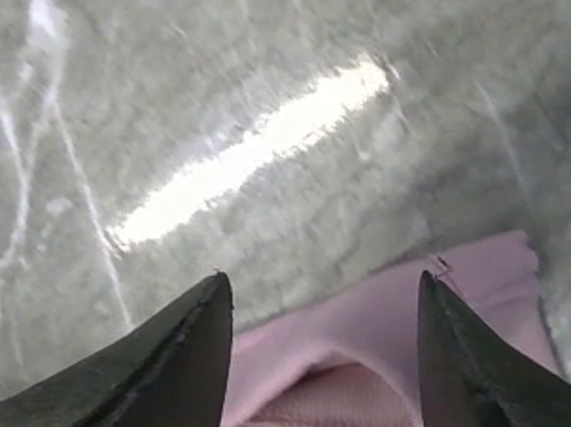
deeper object, the spot at <44, 237> vs the spot at <545, 135>	the spot at <44, 237>
foreground pick, the spot at <415, 307> vs the spot at <116, 271>	the spot at <415, 307>
depth to the spot at <537, 21>	17 centimetres
Euclidean the spot at <537, 21>–the spot at <42, 0>	14 centimetres
Euclidean the spot at <116, 271>–the spot at <545, 135>	13 centimetres
the spot at <42, 0> depth value	22 centimetres
the spot at <70, 286> depth value	24 centimetres
